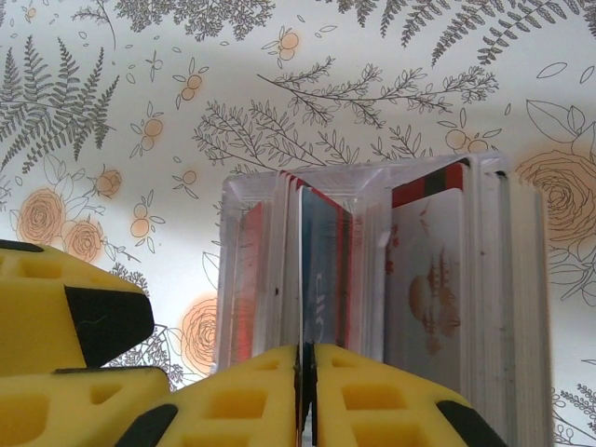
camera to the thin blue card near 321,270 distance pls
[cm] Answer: 10 centimeters
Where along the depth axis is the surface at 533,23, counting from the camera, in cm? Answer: 17 centimeters
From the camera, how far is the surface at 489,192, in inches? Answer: 3 inches
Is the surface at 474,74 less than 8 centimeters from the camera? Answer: No
